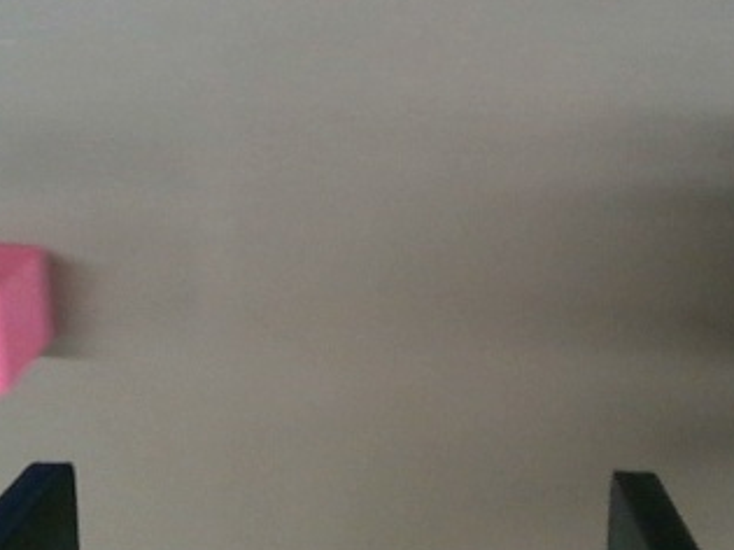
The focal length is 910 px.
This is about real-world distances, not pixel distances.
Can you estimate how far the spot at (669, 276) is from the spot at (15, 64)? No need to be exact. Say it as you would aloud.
thirty-seven centimetres
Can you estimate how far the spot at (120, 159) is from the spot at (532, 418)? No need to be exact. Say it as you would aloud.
twenty-eight centimetres
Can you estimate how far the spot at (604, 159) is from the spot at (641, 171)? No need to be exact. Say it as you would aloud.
two centimetres
